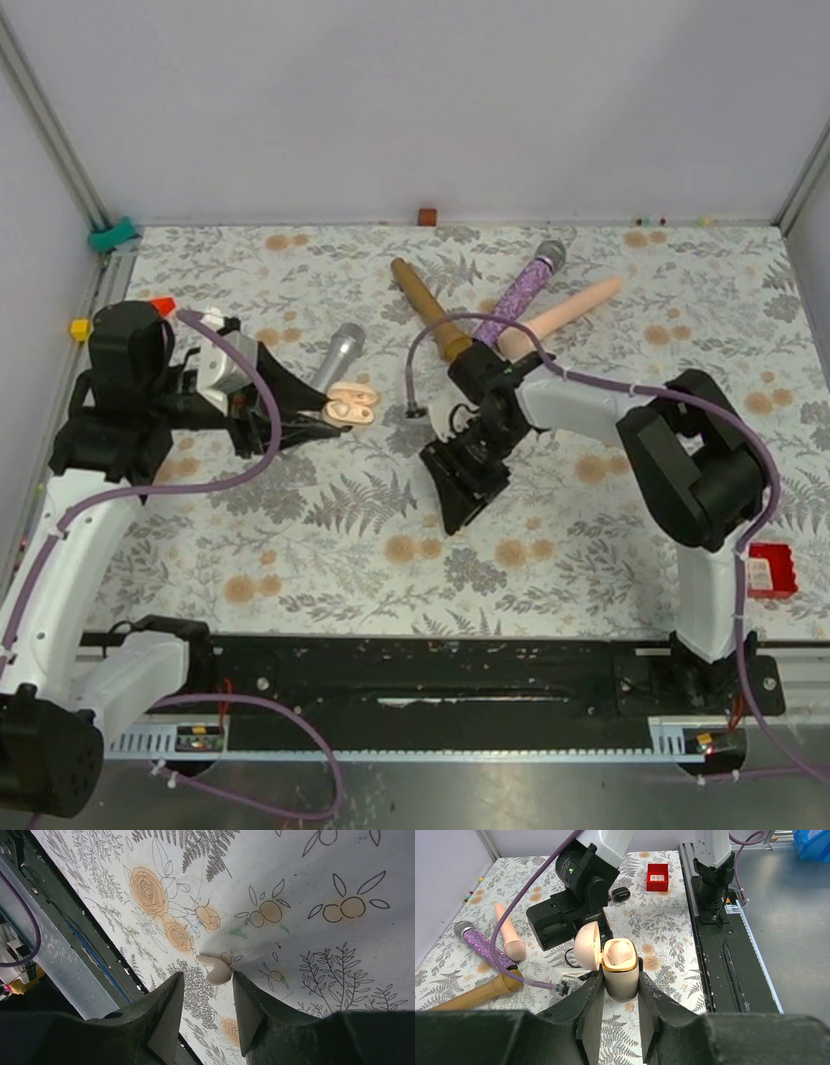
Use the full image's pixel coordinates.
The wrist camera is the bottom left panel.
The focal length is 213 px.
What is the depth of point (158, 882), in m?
0.152
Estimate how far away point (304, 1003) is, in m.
0.132
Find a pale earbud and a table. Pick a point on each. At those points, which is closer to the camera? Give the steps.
Pale earbud: at (215, 969), depth ≈ 15.4 cm
Table: at (303, 859), depth ≈ 9.1 cm
Comparison: 9.1 < 15.4
Closer to the camera: table
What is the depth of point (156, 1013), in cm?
7.9
